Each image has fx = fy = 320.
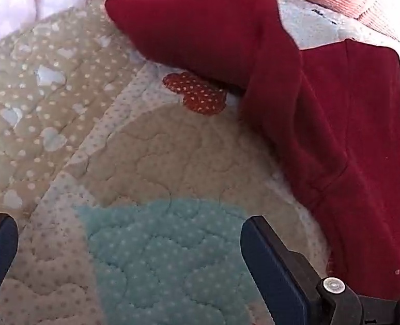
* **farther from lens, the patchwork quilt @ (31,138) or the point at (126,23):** The point at (126,23).
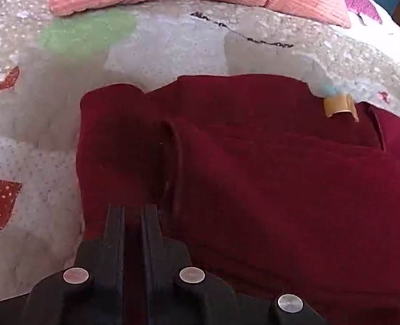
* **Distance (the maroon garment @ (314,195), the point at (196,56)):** 163 mm.
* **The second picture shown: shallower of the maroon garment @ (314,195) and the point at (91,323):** The point at (91,323).
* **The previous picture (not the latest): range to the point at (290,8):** 349 mm.
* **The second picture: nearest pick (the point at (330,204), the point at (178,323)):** The point at (178,323).
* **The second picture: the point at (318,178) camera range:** 182 mm.
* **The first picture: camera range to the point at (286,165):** 185 mm.
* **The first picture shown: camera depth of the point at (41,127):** 148 mm.
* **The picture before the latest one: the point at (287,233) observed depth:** 162 mm.
